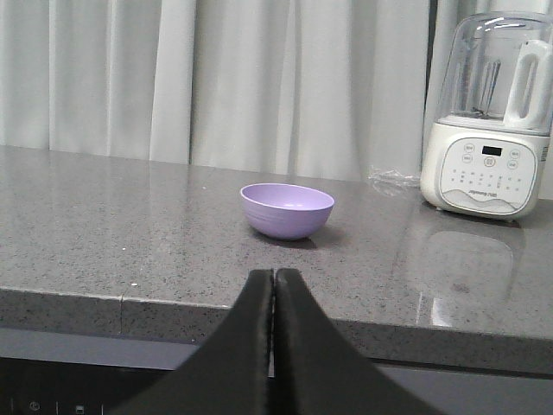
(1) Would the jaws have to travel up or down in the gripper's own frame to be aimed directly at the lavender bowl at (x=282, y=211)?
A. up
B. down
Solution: B. down
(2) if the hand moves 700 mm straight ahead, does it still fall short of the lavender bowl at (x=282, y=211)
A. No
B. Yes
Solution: A. No
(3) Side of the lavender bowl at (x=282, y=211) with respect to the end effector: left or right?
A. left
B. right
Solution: B. right
